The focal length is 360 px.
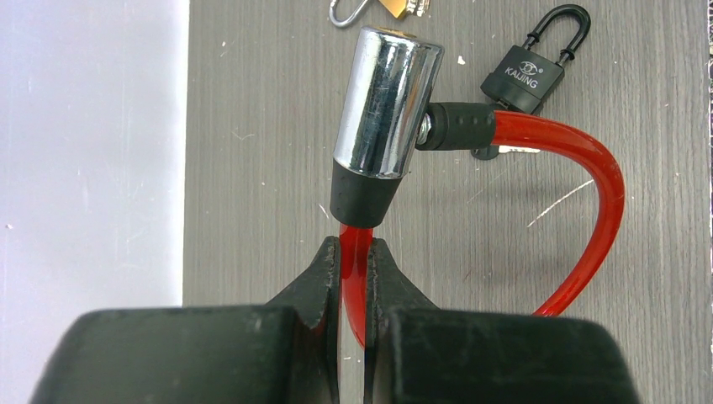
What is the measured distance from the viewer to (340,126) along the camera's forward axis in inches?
4.36

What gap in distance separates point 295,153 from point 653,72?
394 mm

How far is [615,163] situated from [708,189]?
0.166m

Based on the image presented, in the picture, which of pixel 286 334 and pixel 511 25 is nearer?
pixel 286 334

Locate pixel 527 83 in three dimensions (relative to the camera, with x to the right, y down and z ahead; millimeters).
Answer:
(151, -106, 319)

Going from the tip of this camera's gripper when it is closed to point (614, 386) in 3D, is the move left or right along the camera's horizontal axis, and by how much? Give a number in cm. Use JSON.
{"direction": "right", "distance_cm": 2.5}

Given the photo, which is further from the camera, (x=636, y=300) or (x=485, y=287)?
(x=485, y=287)

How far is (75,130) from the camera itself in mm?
543

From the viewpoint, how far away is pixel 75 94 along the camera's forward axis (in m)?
0.543

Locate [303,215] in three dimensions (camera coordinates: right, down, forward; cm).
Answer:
(-7.1, 1.5, 49.7)

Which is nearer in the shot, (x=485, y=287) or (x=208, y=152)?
(x=485, y=287)

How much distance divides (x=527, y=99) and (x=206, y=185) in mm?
513

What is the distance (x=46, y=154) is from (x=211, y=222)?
0.244 metres

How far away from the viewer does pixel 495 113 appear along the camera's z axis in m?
0.134

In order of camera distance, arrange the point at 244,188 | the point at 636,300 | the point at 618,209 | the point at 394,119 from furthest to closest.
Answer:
1. the point at 244,188
2. the point at 636,300
3. the point at 618,209
4. the point at 394,119

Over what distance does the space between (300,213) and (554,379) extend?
18.87 inches

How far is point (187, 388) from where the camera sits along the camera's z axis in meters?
0.030

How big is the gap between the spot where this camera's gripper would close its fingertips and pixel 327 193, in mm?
330

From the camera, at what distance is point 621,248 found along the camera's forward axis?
0.983 feet

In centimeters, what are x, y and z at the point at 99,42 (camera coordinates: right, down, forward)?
(-40.7, -25.6, 57.0)

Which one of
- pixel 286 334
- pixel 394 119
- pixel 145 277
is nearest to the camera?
pixel 286 334

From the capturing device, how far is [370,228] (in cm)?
12.4

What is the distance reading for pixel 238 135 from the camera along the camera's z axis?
57.9 cm

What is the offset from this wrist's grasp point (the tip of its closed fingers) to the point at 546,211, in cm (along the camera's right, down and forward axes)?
(17.7, -1.1, 18.2)

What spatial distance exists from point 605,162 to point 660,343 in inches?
8.30

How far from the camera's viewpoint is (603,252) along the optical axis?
0.747 ft

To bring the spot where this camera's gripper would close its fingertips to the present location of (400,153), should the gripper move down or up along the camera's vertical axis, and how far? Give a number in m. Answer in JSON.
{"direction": "up", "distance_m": 0.033}
